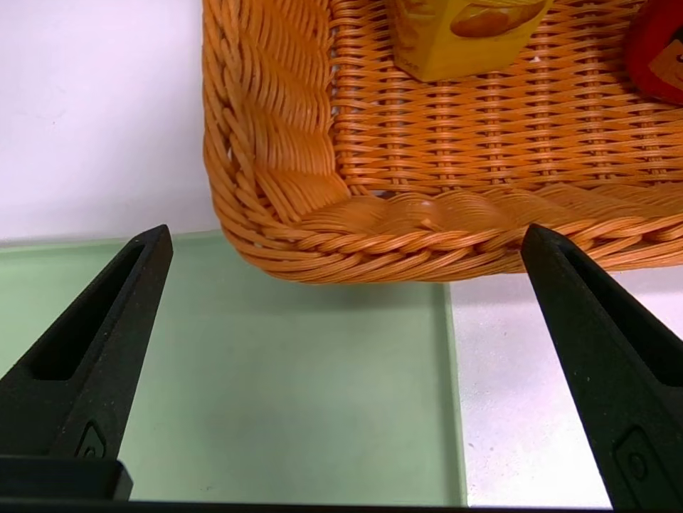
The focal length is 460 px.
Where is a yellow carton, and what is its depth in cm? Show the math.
Position in the image: (461, 38)
Edges: (392, 40), (527, 40)
Span in pixels = 527 − 392 = 135 px
True span ≈ 5.6 cm
Distance from the camera = focal length × true span / span in pixels = 460 × 5.6 / 135 = 19.1 cm
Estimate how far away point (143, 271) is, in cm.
10.5
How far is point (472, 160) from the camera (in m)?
0.211
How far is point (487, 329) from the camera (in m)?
0.219
